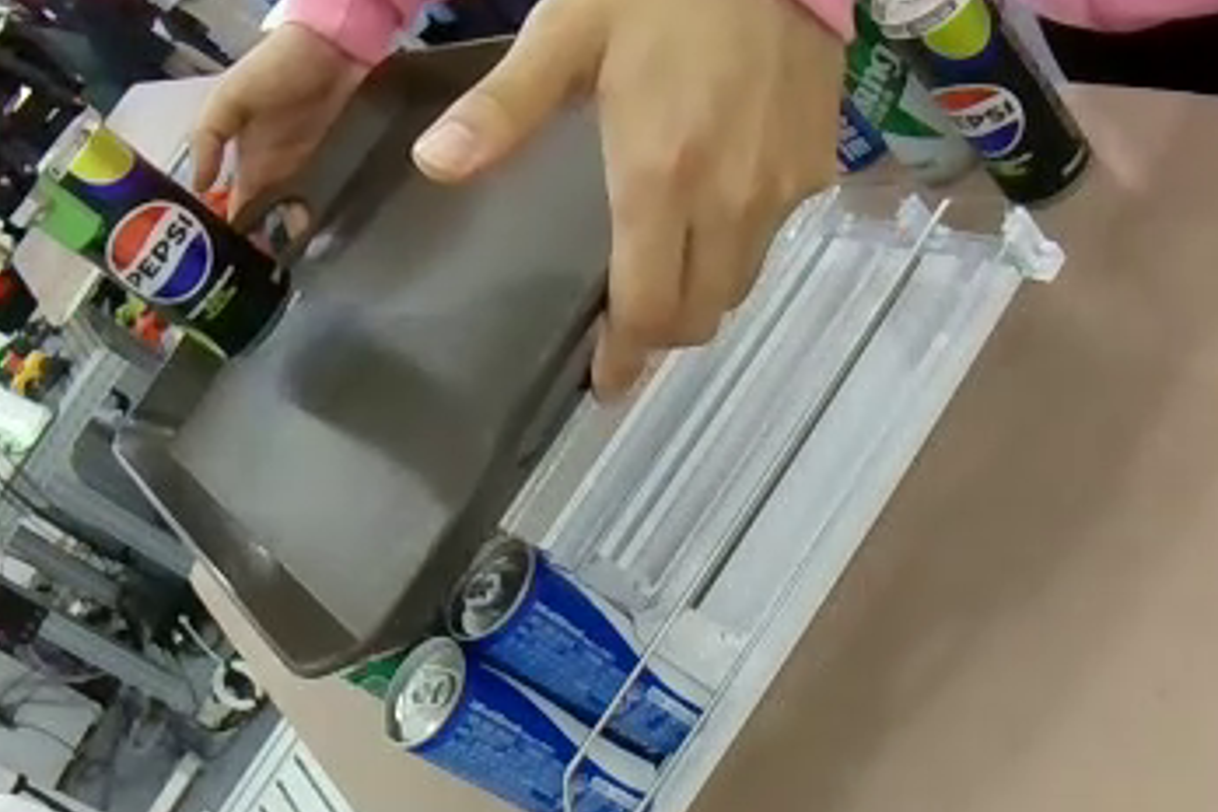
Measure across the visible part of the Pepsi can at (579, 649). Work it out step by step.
Actual size ≈ 4.8 cm
Edge pixels: (545, 693), (612, 608)
Size in pixels = √((612 - 545)² + (693 - 608)²) = 108 px
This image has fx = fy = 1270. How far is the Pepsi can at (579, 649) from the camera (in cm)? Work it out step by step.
Distance = focal length × actual size / size in pixels = 1270 × 4.8 / 108 = 56.4 cm
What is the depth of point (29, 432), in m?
2.47
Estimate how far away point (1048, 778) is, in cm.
47.1
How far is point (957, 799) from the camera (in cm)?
49.5
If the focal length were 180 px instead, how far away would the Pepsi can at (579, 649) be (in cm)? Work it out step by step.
Distance = focal length × actual size / size in pixels = 180 × 4.8 / 108 = 8.0 cm
